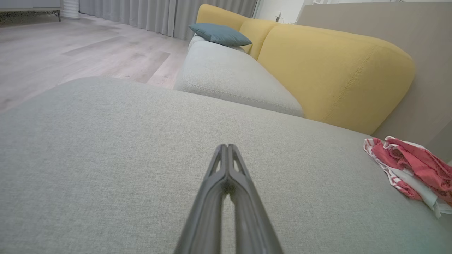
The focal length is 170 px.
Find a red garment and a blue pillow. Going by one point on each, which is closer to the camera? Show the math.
Red garment: at (405, 156), depth ≈ 34.4 cm
Blue pillow: at (217, 34), depth ≈ 155.9 cm
Compare the depths: 34.4 < 155.9
Closer: red garment
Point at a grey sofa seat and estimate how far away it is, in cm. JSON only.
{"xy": [110, 140], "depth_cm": 24.1}
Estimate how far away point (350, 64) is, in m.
0.634
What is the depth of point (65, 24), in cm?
202.8
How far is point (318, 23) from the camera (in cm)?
135.1
